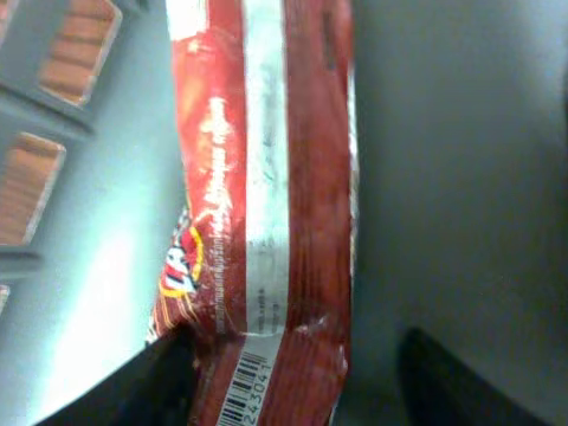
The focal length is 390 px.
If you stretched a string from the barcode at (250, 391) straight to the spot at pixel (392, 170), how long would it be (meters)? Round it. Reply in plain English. A straight line from the barcode at (250, 391) to the spot at pixel (392, 170) would be 0.06 m long.
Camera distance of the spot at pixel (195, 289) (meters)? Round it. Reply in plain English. From the viewpoint of this photo, the spot at pixel (195, 289) is 0.08 m away.
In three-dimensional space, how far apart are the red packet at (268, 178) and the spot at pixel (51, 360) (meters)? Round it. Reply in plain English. The distance from the red packet at (268, 178) to the spot at pixel (51, 360) is 0.08 m.
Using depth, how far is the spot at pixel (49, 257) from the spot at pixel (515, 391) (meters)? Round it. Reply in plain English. The Euclidean distance from the spot at pixel (49, 257) to the spot at pixel (515, 391) measures 0.12 m.
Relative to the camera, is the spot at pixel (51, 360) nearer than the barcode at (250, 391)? No
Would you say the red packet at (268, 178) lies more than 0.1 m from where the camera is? No
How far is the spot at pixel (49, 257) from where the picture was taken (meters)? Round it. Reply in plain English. The picture puts the spot at pixel (49, 257) at a depth of 0.10 m.
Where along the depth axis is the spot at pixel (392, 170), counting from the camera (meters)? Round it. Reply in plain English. Seen from the camera, the spot at pixel (392, 170) lies at a depth of 0.10 m.
